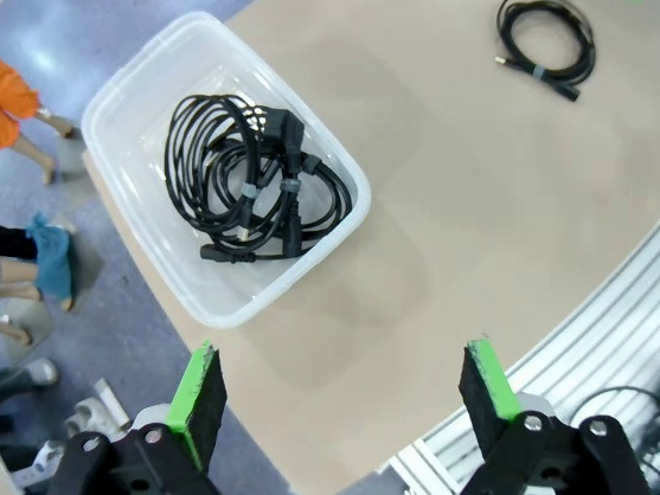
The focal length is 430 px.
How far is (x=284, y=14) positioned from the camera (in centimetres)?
54.5

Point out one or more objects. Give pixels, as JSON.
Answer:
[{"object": "cable", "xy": [544, 40]}]

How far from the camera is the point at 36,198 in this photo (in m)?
1.673

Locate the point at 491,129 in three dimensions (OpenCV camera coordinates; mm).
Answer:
(191, -140, 475)

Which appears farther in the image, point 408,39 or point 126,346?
point 126,346

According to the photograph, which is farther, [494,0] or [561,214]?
[494,0]

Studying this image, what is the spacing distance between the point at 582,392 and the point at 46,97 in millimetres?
2401

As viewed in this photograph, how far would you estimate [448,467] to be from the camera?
0.574 m

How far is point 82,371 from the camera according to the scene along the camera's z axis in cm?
151.2

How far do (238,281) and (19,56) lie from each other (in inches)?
98.69

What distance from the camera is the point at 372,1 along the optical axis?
0.524m

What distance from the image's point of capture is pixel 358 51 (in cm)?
51.8

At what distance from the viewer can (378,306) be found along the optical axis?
0.474 meters

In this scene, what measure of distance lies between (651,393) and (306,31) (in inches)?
29.76

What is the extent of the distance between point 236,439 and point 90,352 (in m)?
0.696

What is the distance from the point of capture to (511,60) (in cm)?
47.2

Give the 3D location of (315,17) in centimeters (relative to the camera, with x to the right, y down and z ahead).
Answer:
(-2.1, -31.7, 53.6)
